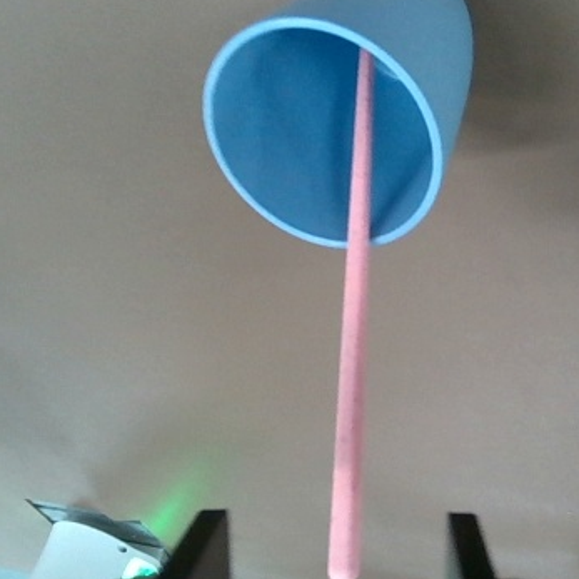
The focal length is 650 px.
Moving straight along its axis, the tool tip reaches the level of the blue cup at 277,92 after 8 centimeters.
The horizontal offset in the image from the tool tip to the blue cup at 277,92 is 3 centimeters to the left.
